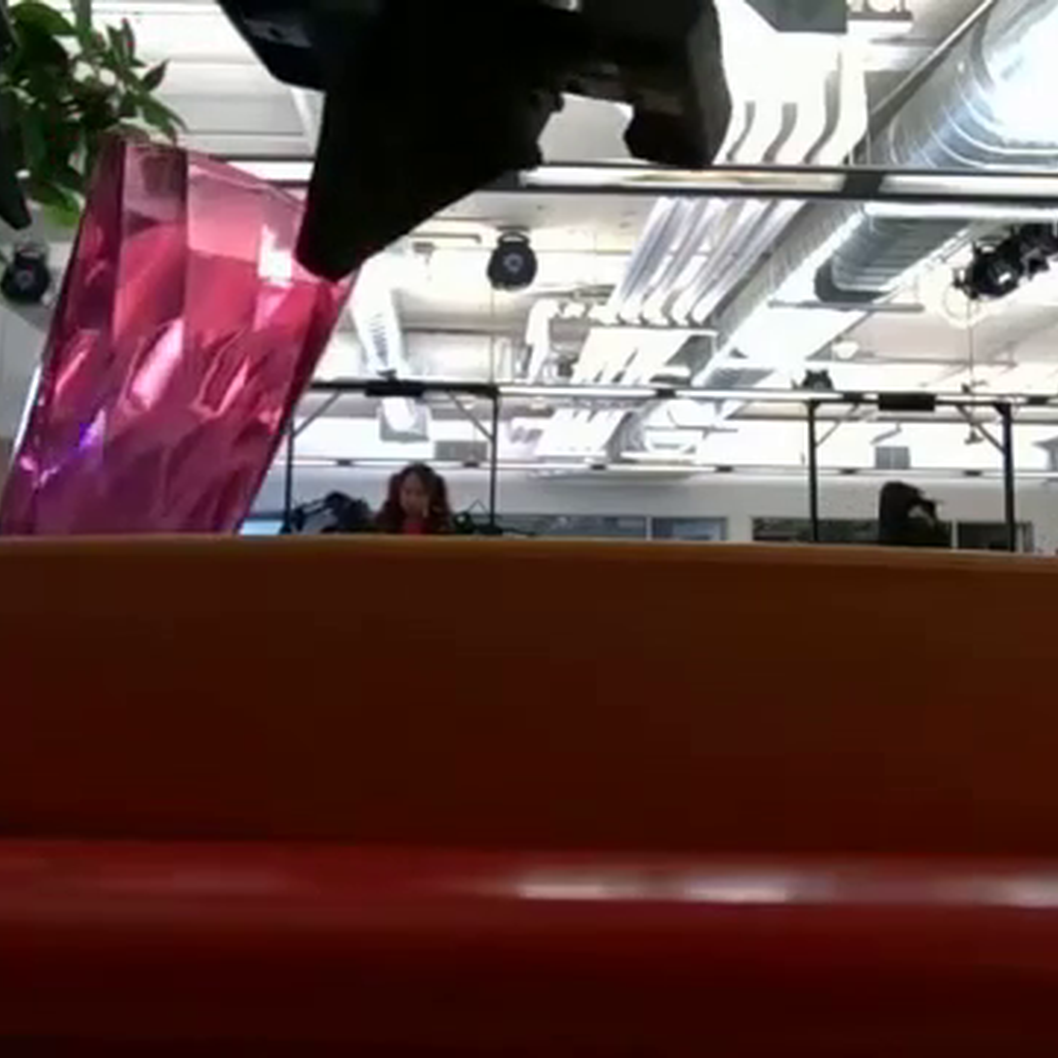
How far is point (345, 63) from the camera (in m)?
0.292
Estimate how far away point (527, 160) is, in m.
0.309
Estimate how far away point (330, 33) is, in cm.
29.1
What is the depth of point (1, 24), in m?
0.464
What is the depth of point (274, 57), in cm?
36.1
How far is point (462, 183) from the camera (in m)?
0.309
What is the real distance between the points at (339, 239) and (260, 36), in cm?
11.8
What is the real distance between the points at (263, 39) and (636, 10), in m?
0.168
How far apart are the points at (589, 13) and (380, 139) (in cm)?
7.0
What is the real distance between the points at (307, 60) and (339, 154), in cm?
9.4
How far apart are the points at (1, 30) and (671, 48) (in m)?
0.373
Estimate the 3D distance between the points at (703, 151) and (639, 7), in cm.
4.5
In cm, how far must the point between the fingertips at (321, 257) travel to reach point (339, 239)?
0.9
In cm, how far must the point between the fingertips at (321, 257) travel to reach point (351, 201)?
1.9
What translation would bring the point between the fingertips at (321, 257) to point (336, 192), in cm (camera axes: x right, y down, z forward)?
0.5, -1.8, -0.4
